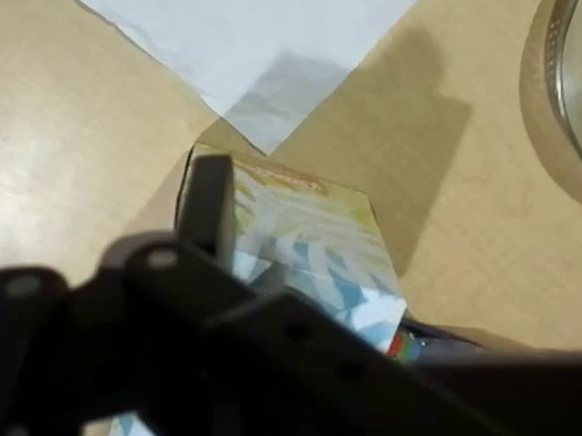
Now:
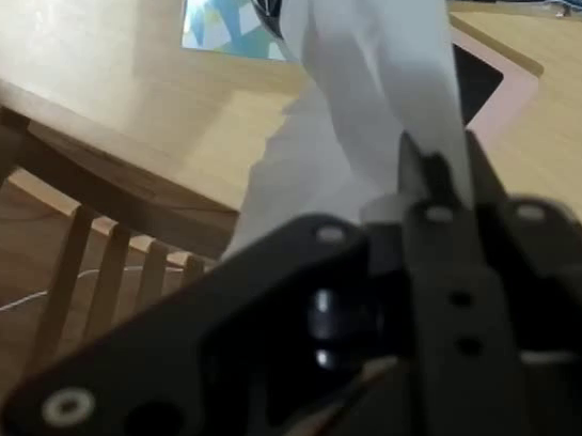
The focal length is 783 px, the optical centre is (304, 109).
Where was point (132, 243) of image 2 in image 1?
out of view
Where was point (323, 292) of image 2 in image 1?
on the gripper
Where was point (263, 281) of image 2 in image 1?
on the gripper
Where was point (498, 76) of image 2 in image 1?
out of view
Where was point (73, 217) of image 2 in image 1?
out of view
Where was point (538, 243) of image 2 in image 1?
on the gripper
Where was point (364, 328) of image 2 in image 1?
on the gripper
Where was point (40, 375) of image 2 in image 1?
on the gripper
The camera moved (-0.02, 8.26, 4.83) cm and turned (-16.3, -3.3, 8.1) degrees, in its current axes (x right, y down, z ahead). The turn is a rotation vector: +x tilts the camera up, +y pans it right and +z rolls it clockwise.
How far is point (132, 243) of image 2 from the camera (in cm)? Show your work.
Match in image 1: out of view, so can't triangulate
Depth: about 88.1 cm
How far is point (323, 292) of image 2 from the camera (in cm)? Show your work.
Match in image 1: it moves with the camera, so can't triangulate
Depth: about 11.4 cm
